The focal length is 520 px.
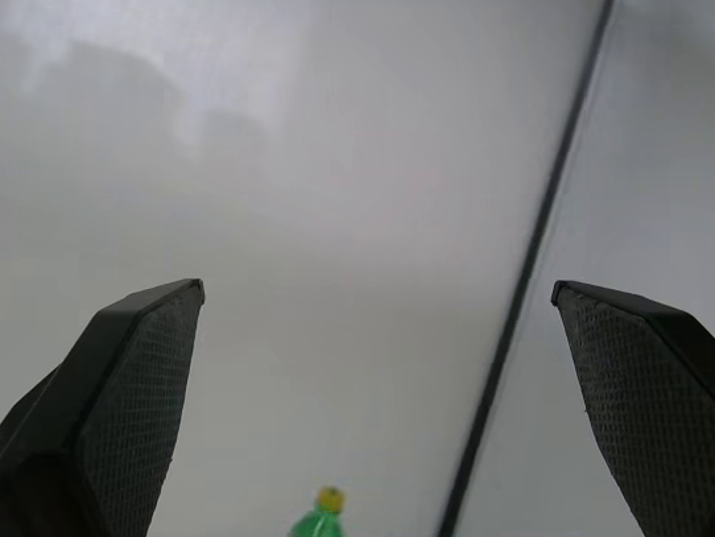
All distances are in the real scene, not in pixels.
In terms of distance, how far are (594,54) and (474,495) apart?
0.853 meters

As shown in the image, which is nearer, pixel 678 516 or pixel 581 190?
pixel 678 516

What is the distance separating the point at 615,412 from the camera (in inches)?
3.45

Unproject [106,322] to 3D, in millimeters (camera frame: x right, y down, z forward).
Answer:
(-36, 8, 74)

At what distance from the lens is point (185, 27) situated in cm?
55.4

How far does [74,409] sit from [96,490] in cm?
1.1

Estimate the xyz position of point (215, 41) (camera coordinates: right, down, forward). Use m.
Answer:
(-0.160, -0.257, 0.575)

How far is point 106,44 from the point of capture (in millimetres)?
515

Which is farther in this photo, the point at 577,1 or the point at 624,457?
the point at 577,1

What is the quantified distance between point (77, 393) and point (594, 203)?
3.024 feet

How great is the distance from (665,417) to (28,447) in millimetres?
82

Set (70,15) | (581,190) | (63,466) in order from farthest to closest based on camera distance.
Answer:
(581,190)
(70,15)
(63,466)

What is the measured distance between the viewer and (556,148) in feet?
2.983

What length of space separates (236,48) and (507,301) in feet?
1.921

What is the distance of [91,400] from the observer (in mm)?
62

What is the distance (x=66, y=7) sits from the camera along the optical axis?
49.2cm

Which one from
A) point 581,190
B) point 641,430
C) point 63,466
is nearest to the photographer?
point 63,466

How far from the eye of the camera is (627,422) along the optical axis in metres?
0.084

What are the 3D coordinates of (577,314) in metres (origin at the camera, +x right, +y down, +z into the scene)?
(0.041, 0.009, 0.100)

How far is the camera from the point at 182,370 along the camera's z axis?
9.4 cm

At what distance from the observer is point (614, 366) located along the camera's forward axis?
0.088 metres

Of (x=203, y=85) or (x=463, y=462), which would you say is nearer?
(x=203, y=85)
